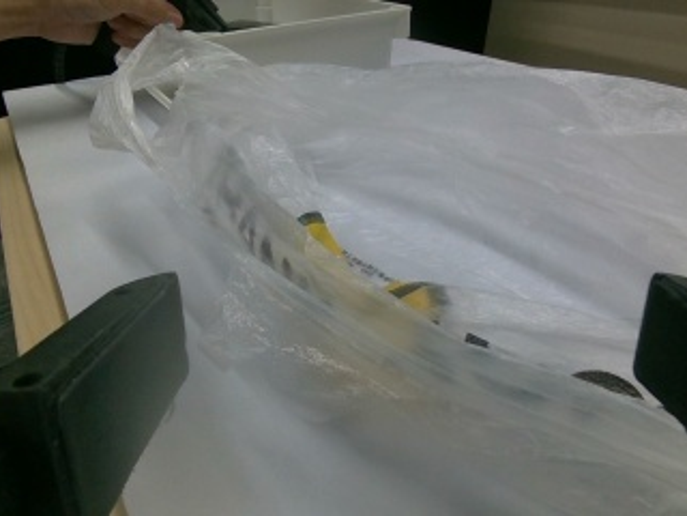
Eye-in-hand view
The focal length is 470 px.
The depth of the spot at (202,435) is 16.1 cm.
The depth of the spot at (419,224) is 25.7 cm.
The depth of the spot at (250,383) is 17.7 cm.
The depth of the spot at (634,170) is 29.9 cm.
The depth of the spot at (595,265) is 22.2 cm.
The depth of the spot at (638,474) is 13.8 cm.
